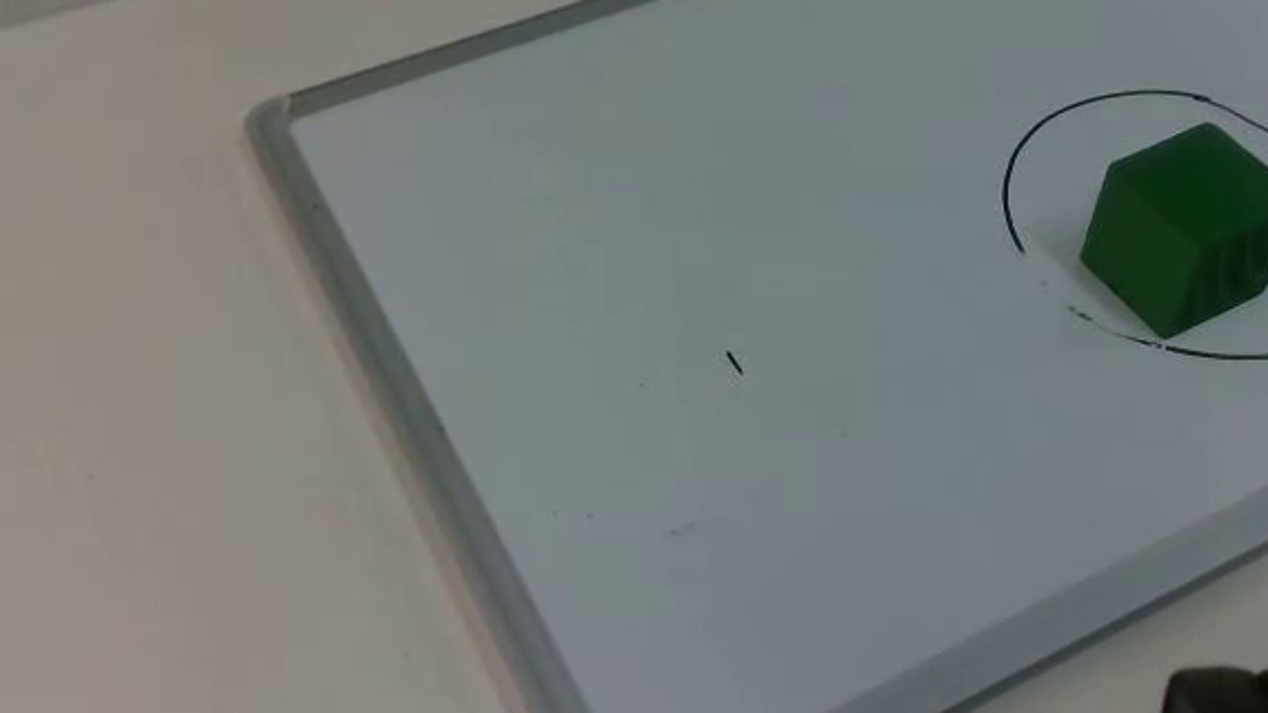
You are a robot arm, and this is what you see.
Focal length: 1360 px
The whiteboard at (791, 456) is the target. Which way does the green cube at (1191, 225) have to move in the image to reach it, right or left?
Left
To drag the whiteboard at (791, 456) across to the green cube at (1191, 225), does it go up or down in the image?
Up
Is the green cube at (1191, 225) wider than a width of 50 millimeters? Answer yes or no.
Yes
